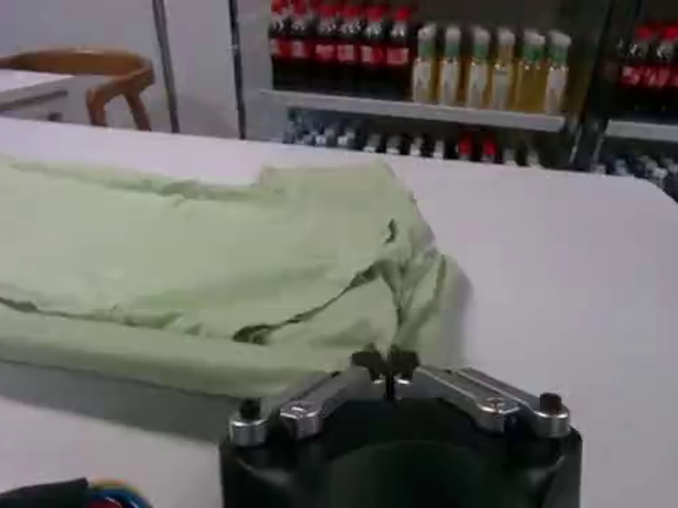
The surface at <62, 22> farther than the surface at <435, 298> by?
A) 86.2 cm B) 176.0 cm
B
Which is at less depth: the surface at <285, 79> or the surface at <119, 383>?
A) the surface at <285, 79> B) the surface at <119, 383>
B
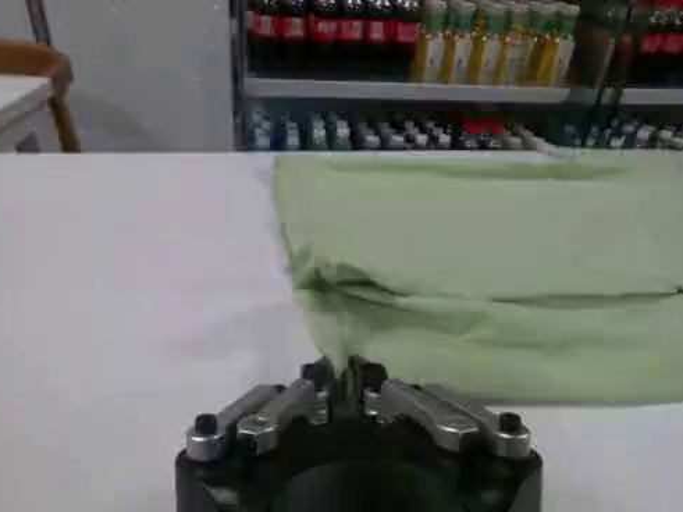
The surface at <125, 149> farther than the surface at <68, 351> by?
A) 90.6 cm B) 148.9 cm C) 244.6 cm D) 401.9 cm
B
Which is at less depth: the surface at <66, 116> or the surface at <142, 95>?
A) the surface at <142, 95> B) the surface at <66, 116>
B
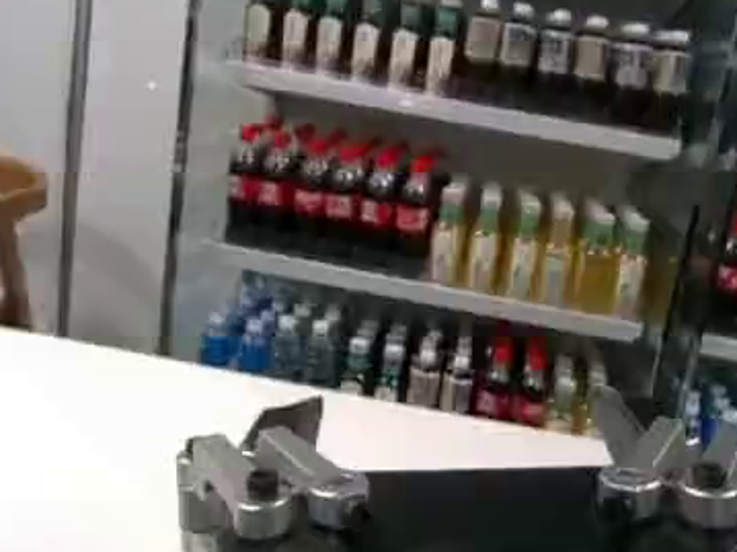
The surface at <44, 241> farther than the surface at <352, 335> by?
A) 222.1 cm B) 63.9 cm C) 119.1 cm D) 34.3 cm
B
